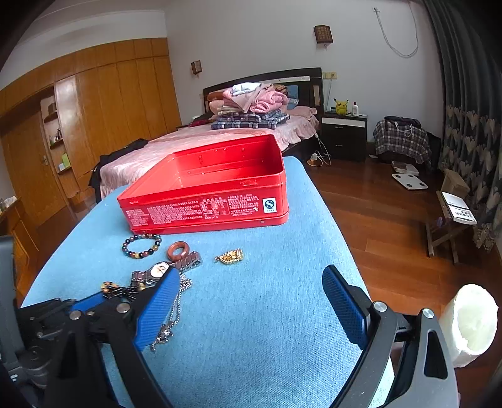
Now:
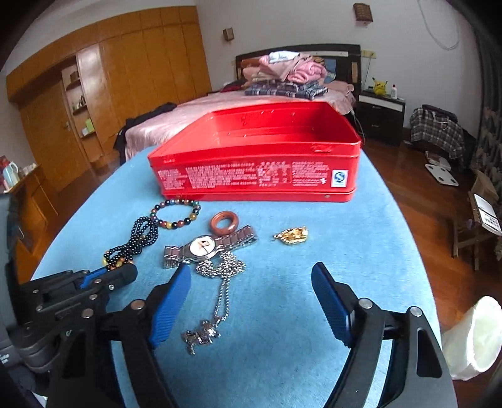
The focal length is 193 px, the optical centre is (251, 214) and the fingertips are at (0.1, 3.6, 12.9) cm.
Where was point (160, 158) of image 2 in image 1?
[127, 199]
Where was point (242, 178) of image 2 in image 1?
[190, 213]
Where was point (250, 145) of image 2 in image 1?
[192, 186]
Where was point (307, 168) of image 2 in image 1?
[240, 200]
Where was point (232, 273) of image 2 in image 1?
[182, 288]
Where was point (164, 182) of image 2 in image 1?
[132, 220]
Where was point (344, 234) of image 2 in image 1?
[276, 252]
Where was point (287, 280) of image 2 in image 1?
[224, 291]
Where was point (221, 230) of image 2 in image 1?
[176, 256]
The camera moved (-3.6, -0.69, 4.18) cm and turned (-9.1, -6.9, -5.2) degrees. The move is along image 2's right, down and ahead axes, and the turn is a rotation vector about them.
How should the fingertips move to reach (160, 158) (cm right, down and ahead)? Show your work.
In image 1: (127, 199)
Lens distortion: too large to triangulate
Estimated depth ~ 20.0 cm
Right of the camera ~ -10.6 cm
Down from the camera ~ -6.5 cm
From the fingertips = (right, down, depth) - fingertips = (-10.6, -6.5, 20.0) - (0.1, 3.6, 12.9) = (-10.7, -10.1, 7.1) cm
Would the fingertips close on that exact spot? no
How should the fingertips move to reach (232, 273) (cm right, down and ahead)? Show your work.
In image 1: (182, 288)
Lens distortion: too large to triangulate
Estimated depth ~ 14.6 cm
Right of the camera = (x - centre x) * depth / focal length = (232 - 251) * 14.6 / 193 = -1.4 cm
Down from the camera = (y - centre y) * depth / focal length = (273 - 214) * 14.6 / 193 = 4.5 cm
From the fingertips = (right, down, depth) - fingertips = (-1.4, 4.5, 14.6) - (0.1, 3.6, 12.9) = (-1.5, 0.9, 1.7) cm
Would the fingertips close on that exact spot? maybe
